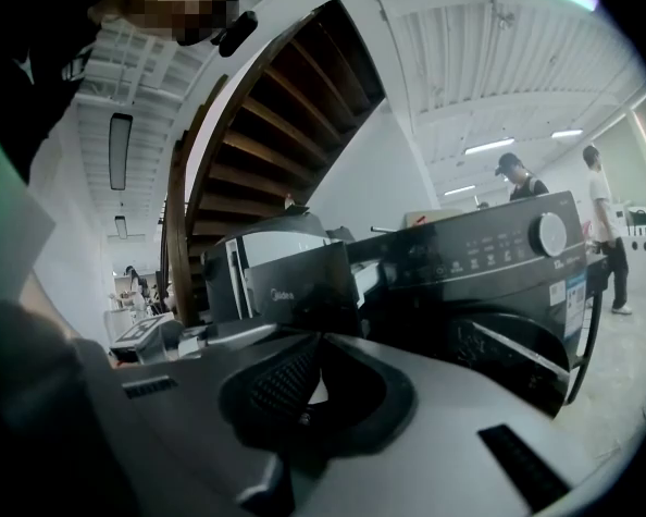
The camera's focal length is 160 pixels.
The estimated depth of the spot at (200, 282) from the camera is 5.9 ft.
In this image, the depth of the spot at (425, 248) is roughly 0.8 ft.
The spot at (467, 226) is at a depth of 0.7 ft.
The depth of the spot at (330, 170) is 6.2 ft.
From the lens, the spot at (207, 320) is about 4.8 ft away.
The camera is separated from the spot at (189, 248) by 4.5 ft.
